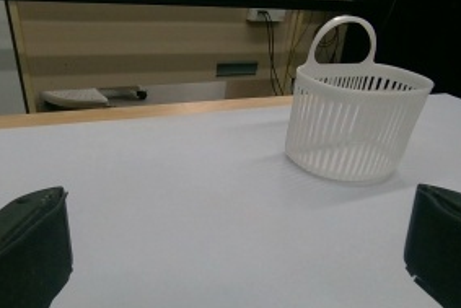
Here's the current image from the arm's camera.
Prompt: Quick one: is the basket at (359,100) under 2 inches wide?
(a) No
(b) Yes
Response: (a)

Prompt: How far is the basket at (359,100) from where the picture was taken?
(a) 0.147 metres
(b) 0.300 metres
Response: (b)

